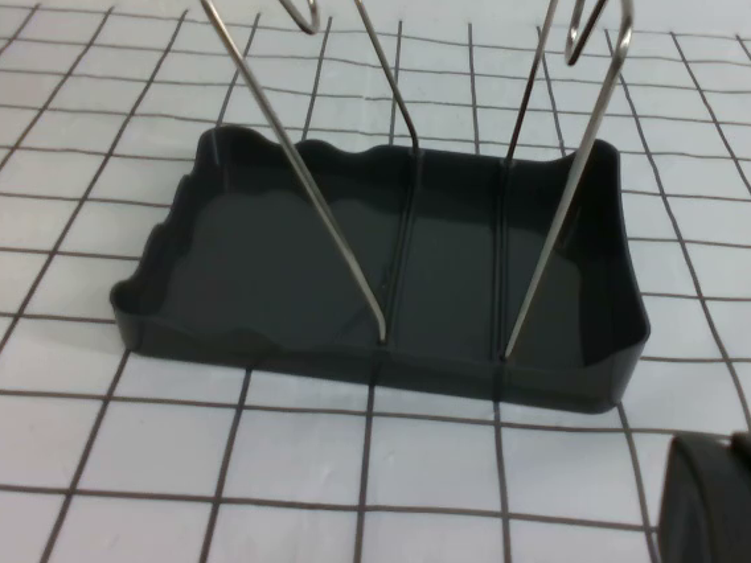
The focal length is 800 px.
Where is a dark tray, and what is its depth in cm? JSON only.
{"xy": [241, 282], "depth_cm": 35.9}
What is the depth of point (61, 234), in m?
0.373
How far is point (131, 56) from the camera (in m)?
0.503
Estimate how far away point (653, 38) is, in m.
0.560
